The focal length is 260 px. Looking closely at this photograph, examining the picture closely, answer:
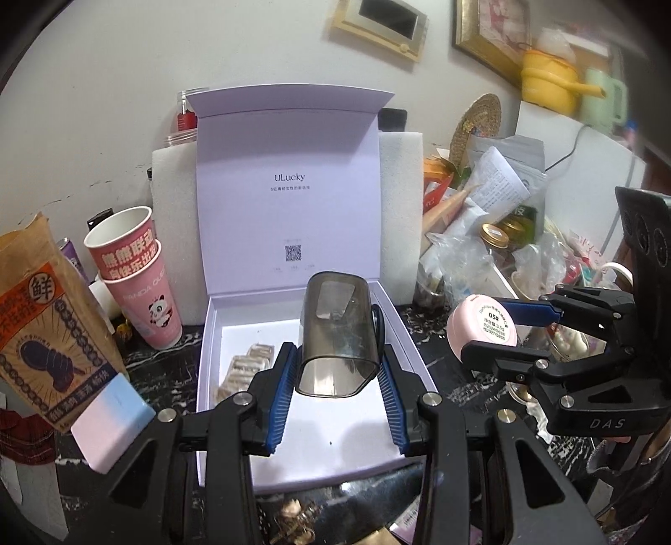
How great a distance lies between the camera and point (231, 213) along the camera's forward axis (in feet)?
0.894

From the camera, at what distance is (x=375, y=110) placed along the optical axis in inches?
10.50

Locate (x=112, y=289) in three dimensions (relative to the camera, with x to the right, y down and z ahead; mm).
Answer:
(-236, 6, 198)

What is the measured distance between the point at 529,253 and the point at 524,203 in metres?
0.173

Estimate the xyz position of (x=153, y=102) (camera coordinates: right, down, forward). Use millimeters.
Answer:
(-316, -317, 278)

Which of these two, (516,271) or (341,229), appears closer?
(341,229)

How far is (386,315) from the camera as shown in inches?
12.55

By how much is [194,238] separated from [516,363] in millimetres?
327

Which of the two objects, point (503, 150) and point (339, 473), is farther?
point (503, 150)

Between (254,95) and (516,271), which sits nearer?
(254,95)

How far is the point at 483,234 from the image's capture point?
0.388 m

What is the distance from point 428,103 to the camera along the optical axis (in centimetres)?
52.3

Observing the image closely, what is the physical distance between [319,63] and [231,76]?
17.5 centimetres

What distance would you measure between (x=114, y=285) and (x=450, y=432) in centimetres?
29.7

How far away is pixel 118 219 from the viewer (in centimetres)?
21.8

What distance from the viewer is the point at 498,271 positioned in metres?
0.293

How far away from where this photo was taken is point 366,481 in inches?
7.67
